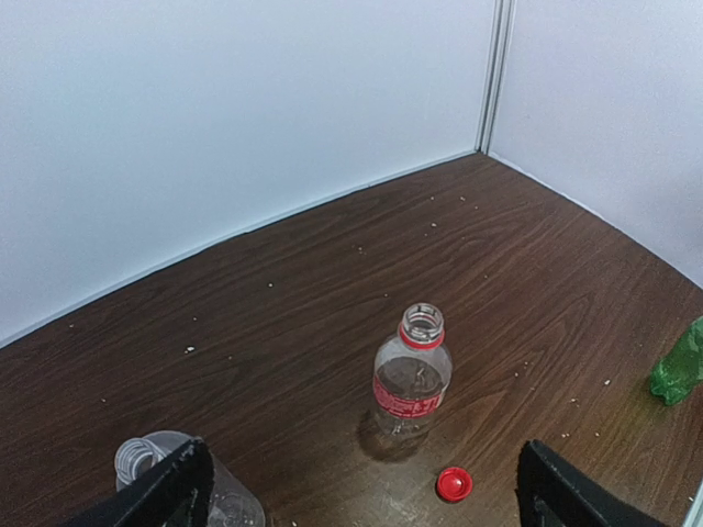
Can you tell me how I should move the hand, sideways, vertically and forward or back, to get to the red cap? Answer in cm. right 8.3, down 20.7, forward 12.6
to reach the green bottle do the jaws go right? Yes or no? yes
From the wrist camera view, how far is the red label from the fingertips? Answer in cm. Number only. 19.1
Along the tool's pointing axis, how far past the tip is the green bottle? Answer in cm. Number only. 17.6
